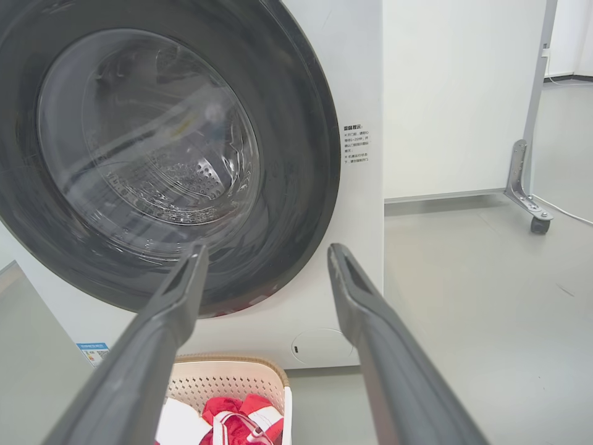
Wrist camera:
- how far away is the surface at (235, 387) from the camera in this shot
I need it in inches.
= 19.6
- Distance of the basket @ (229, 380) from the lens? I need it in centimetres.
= 49.6
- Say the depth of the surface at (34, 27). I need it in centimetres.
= 32.1
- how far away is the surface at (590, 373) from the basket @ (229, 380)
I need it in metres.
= 0.671
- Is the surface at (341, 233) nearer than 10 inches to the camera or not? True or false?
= False
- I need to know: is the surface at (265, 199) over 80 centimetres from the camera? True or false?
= False
